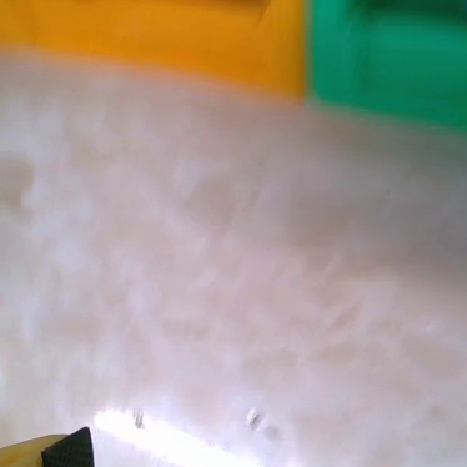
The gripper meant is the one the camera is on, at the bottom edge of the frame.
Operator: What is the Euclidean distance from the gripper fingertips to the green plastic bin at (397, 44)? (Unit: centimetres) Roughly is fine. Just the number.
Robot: 11
